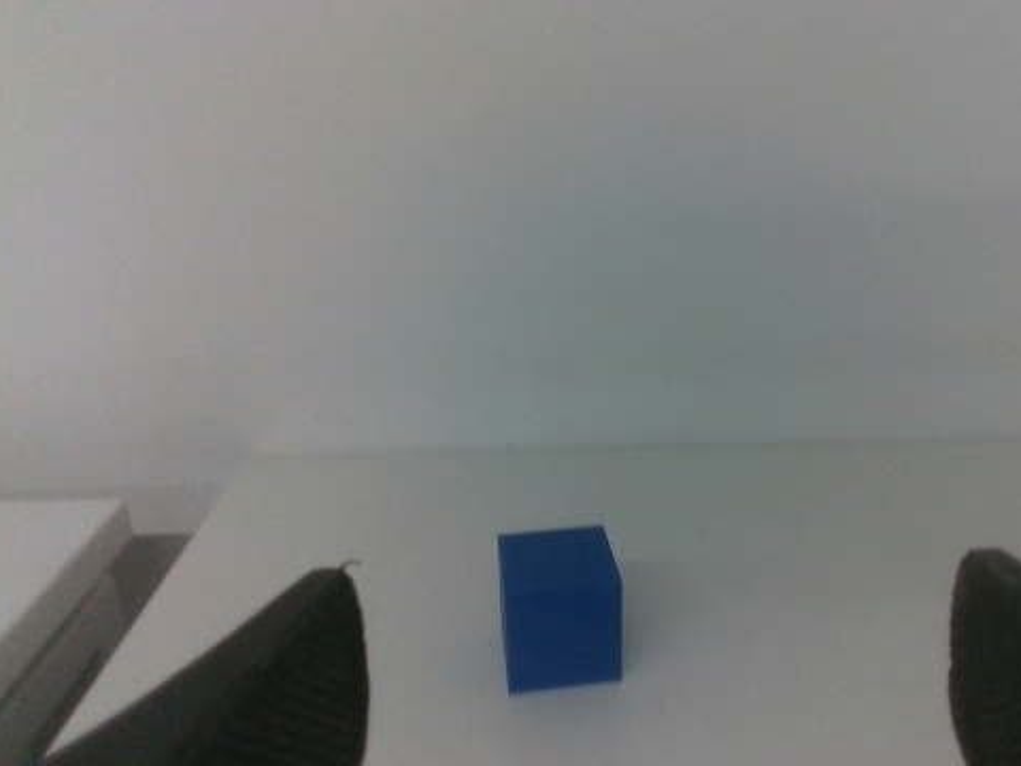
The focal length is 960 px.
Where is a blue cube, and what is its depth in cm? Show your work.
Position in the image: (556, 564)
Edge pixels: (554, 530), (568, 684)
Apparent span = sqrt((568 - 554)**2 + (684 - 530)**2) = 155 px
True span ~ 6.8 cm
Distance from the camera = focal length * true span / apparent span = 960 * 6.8 / 155 = 42.1 cm
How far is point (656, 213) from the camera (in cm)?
59.8
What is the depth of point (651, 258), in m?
0.609
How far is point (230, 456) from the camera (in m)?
0.645
